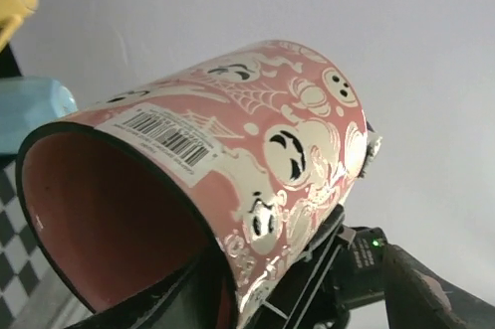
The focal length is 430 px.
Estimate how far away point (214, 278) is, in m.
0.130
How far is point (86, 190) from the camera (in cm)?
15.3
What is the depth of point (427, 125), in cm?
77.3
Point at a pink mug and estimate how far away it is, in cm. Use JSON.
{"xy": [215, 157], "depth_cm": 11.7}
